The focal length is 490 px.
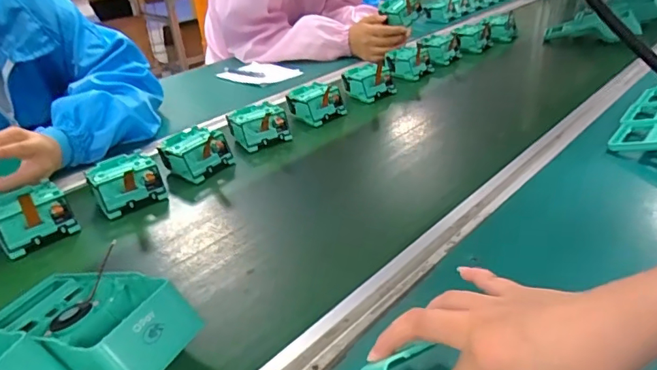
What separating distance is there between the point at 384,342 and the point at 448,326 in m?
0.042

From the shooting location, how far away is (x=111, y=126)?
690 millimetres

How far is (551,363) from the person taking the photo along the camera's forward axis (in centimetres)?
25.3

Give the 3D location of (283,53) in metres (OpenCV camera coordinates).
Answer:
(-0.094, -0.276, 1.034)

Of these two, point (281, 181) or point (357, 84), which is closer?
point (281, 181)

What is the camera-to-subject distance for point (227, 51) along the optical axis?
1.125 metres

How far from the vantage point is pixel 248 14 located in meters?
1.050

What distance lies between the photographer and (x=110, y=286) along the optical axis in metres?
0.424

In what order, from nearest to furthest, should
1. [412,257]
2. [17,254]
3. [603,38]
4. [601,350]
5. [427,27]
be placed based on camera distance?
1. [601,350]
2. [412,257]
3. [17,254]
4. [603,38]
5. [427,27]

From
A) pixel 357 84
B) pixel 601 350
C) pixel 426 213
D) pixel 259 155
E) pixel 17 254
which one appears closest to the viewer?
pixel 601 350

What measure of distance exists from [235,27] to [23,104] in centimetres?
47.0

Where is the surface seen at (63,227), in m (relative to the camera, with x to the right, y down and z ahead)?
(-0.294, 0.047, 0.547)

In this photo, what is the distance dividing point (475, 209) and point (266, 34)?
721mm

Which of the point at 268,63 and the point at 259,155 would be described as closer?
the point at 259,155

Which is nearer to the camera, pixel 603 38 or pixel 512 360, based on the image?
pixel 512 360

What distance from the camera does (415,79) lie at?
2.977 ft

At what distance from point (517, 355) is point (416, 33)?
1.081 meters

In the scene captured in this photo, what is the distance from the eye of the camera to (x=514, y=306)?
0.287 metres

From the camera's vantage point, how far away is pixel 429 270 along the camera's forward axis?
449mm

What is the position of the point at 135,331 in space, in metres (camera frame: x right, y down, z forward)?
(-0.138, 0.104, 0.353)

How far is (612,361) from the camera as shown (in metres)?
0.246

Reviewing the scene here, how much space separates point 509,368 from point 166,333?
0.785ft

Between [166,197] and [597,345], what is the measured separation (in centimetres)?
49.0
